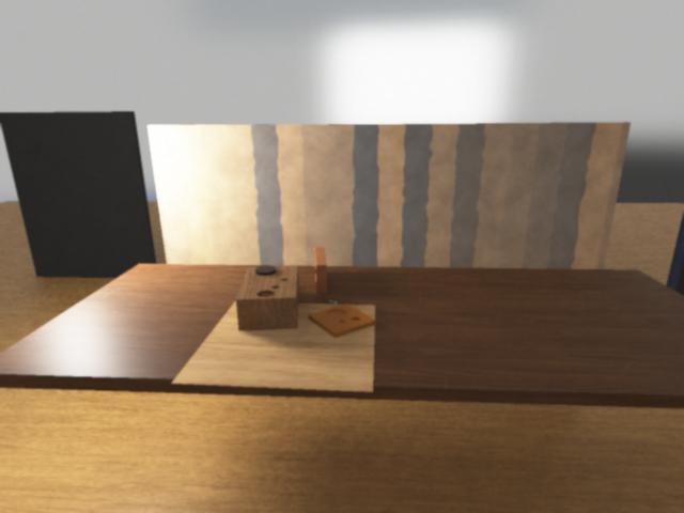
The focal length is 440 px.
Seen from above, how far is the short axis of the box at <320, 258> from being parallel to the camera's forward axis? ~86°
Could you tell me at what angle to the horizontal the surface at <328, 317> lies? ~6°
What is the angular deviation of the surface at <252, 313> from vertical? ~0°
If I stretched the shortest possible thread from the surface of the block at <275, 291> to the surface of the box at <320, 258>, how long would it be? ~44 mm
